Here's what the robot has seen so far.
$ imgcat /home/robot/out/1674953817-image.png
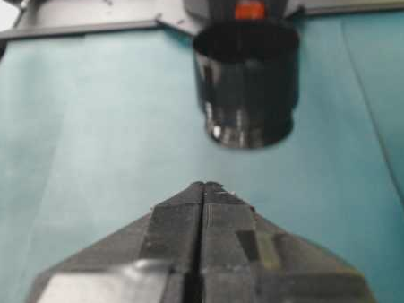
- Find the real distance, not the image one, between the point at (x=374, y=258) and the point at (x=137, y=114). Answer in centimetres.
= 33
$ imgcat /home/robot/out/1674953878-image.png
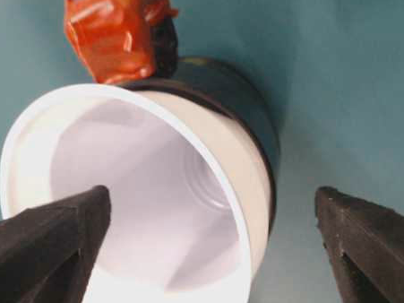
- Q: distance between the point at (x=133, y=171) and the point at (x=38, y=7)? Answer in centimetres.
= 8
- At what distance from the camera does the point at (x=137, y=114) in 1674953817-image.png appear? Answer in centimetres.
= 66
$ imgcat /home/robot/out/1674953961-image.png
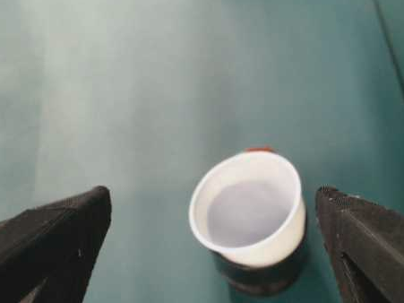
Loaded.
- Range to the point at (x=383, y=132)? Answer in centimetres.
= 49
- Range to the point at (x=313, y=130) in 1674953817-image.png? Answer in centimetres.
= 60
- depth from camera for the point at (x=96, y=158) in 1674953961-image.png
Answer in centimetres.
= 52
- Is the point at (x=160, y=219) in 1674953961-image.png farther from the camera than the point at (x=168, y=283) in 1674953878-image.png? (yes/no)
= yes
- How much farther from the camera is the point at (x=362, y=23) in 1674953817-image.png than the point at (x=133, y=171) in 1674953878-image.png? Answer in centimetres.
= 58
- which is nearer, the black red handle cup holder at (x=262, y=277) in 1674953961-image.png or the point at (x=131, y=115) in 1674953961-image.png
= black red handle cup holder at (x=262, y=277) in 1674953961-image.png
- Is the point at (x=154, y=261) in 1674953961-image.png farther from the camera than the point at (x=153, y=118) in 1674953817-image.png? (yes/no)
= no
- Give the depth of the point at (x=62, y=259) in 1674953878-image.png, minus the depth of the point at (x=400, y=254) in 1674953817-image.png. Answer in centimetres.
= -35
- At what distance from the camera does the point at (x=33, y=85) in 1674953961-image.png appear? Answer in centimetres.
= 59
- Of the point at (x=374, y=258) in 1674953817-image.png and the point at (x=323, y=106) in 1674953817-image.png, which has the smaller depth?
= point at (x=374, y=258) in 1674953817-image.png
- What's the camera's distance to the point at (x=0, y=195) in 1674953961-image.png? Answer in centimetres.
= 51
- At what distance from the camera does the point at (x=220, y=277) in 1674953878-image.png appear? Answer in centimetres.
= 18
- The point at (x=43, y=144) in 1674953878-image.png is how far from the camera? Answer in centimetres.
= 16
